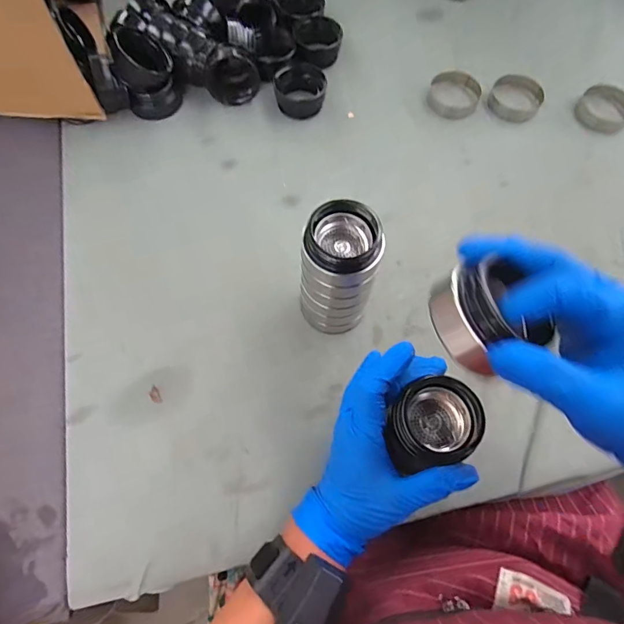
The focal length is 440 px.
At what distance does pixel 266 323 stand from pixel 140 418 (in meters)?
0.145

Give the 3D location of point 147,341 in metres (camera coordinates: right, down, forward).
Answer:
(-0.161, 0.029, 0.432)

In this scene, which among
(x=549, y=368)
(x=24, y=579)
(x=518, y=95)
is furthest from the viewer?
(x=518, y=95)

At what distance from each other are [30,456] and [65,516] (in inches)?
2.36

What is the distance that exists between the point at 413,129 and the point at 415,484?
0.436m

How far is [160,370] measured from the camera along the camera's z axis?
41.9cm

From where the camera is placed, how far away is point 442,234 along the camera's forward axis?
499 millimetres

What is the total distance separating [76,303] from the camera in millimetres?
441

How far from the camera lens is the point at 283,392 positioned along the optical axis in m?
0.411

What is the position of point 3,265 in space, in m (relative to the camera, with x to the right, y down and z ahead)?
(-0.310, -0.047, 0.442)

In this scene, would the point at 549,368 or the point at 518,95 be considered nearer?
the point at 549,368

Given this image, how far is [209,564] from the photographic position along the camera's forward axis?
0.352 m

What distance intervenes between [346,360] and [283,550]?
17.1cm

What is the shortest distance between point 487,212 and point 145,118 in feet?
1.407

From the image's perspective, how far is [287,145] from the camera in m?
0.527

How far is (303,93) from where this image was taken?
54.7 cm

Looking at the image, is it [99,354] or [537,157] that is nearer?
[99,354]

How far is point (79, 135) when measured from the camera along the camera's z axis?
1.728ft

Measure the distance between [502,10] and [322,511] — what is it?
2.420 ft

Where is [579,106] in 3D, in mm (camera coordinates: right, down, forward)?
(351, -269, 578)

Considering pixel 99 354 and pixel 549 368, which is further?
pixel 99 354

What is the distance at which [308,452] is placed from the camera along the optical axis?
39.3 centimetres

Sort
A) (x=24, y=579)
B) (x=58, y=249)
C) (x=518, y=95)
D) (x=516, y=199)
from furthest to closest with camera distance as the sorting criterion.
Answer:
(x=518, y=95), (x=516, y=199), (x=58, y=249), (x=24, y=579)
